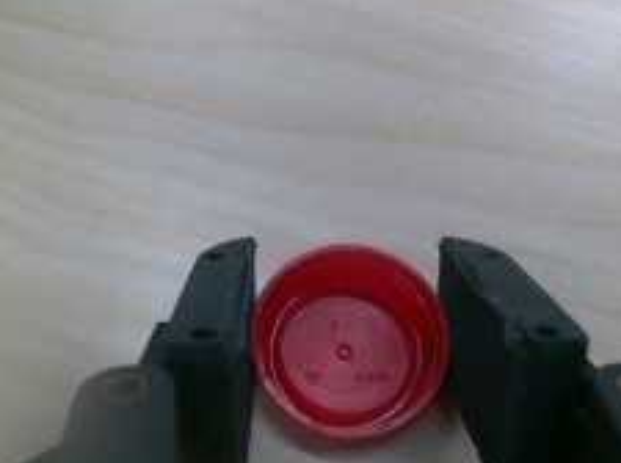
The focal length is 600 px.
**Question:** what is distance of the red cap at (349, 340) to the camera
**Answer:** The depth is 0.093 m.

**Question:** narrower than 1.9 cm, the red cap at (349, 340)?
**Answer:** no

